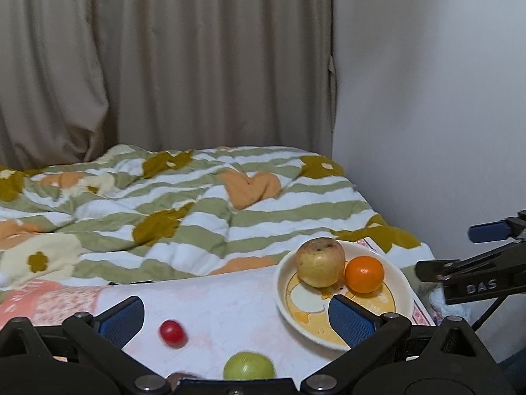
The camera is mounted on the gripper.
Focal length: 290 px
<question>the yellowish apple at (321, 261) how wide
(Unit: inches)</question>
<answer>2.7</answer>
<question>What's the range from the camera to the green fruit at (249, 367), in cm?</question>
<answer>26.8</answer>
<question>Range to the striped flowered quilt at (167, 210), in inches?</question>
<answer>35.7</answer>
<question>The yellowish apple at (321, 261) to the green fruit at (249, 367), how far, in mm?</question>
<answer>171</answer>
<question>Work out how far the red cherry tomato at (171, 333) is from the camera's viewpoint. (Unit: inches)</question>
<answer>13.0</answer>
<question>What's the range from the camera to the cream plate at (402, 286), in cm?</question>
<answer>37.0</answer>
